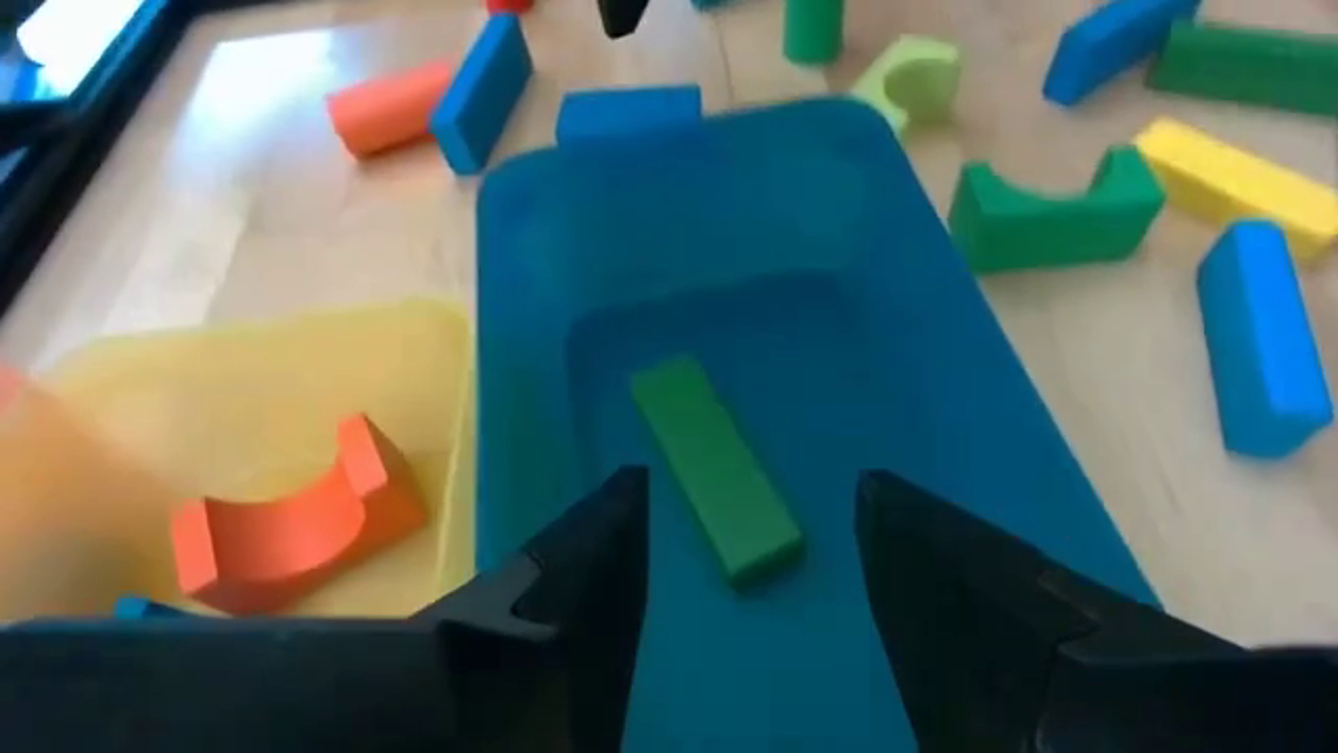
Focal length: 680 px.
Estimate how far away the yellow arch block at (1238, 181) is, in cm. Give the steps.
True size ≈ 2.8 cm
Opposite edges: (1220, 224), (1250, 154)
Size in the image = √((1250 - 1220)² + (224 - 154)²) = 76 px
Distance from the camera = focal length · true size / size in the image = 680 · 2.8 / 76 = 25.1 cm
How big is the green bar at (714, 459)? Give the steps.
True size ≈ 7.5 cm
Opposite edges: (664, 362), (772, 572)
Size in the image = √((772 - 664)² + (572 - 362)²) = 236 px
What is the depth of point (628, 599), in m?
0.085
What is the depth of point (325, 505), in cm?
20.5
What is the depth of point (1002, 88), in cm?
30.9
